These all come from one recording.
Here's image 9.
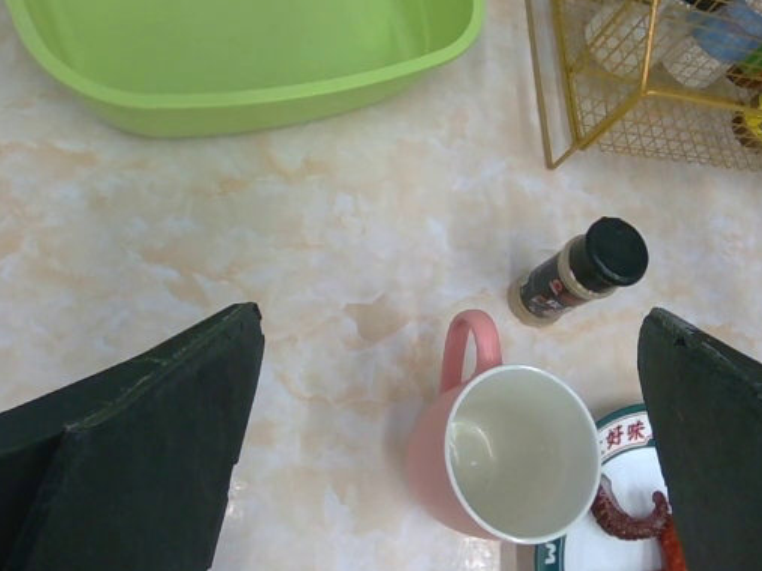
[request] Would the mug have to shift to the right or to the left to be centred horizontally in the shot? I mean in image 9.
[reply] Left
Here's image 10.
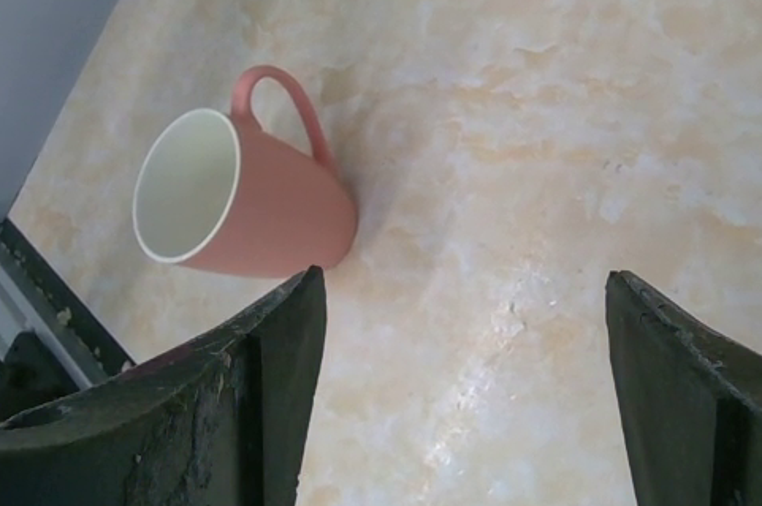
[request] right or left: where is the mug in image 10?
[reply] Left
